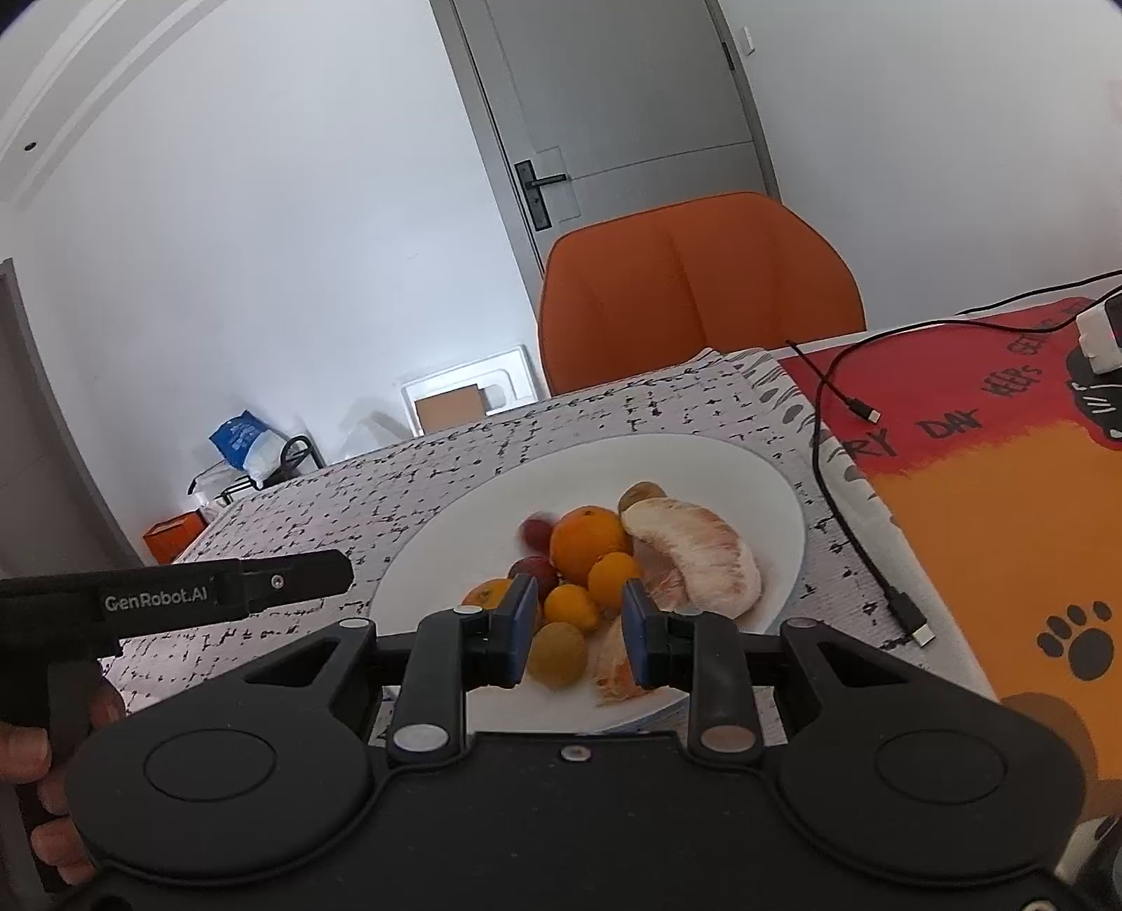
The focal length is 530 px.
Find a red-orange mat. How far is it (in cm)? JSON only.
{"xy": [982, 491], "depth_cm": 22.6}
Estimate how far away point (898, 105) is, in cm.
66.0
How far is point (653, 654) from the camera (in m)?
0.09
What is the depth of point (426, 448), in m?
0.52
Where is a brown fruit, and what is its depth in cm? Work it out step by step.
Pixel: (640, 495)
Edge pixels: (618, 503), (659, 487)
Size in pixels = √((659 − 618)² + (503 − 487)²) = 44 px
True size ≈ 2.4 cm
Distance = focal length × true size / size in pixels = 530 × 2.4 / 44 = 28.9 cm
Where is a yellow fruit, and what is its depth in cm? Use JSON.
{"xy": [558, 652], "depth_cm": 19.8}
